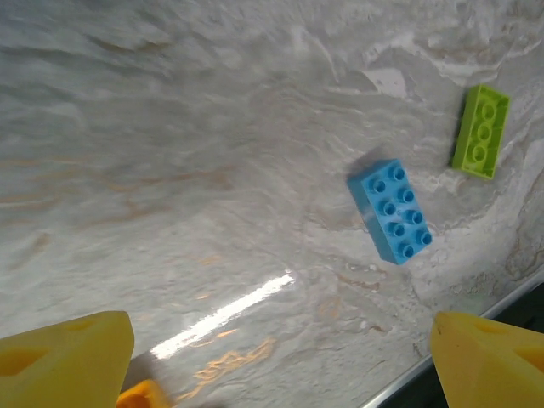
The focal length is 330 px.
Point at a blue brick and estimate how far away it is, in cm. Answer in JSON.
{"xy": [388, 210], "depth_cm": 21.1}
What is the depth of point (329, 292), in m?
0.224
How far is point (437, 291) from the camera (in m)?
0.254
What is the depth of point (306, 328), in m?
0.220
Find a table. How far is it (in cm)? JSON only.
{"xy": [169, 127], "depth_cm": 18.6}
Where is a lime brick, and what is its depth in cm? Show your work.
Pixel: (479, 133)
Edge pixels: (459, 126), (503, 136)
Size in the image = √((503 − 459)² + (136 − 126)²) = 45 px
True size ≈ 3.5 cm
Distance from the camera = focal length × true size ÷ size in the image = 330 × 3.5 ÷ 45 = 25.7 cm
